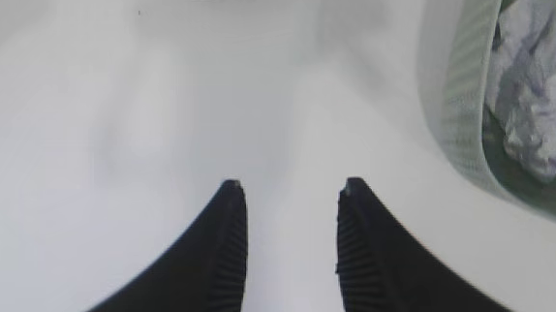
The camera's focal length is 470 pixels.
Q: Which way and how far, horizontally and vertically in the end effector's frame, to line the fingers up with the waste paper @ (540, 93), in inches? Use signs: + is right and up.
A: [5.6, -1.5]
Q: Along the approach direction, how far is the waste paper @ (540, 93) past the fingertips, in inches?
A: 5.5
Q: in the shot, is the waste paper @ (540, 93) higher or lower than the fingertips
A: higher
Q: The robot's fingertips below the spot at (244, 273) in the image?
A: no
